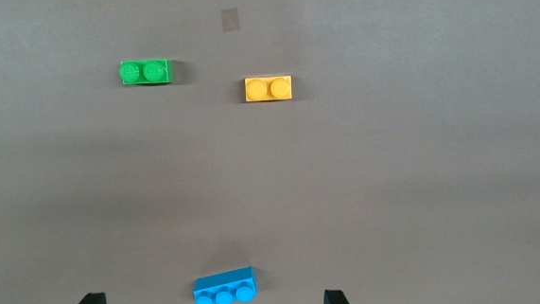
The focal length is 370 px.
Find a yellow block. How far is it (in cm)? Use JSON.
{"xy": [271, 88], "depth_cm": 49.3}
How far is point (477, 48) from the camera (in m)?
0.514
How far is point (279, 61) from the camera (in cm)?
52.5
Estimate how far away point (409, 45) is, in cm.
51.6
